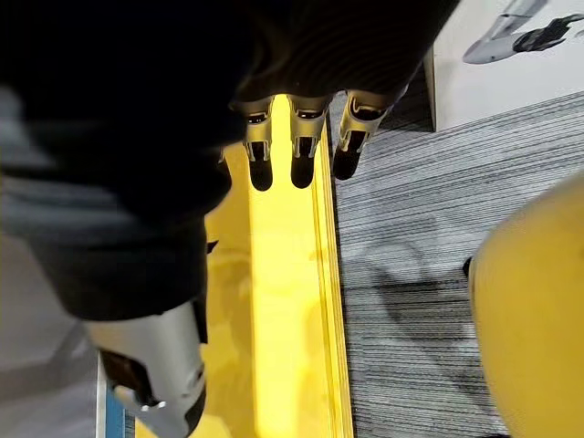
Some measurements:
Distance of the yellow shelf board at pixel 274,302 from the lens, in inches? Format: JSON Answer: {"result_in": 17.8}
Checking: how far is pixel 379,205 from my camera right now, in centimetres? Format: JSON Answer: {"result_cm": 58.8}
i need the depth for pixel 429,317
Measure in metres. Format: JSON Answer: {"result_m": 0.519}
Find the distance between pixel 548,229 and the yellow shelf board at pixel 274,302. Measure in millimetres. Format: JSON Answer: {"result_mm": 366}
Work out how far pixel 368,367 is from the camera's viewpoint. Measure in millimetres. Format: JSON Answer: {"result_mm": 563}
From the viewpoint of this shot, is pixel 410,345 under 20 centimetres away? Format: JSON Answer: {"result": false}
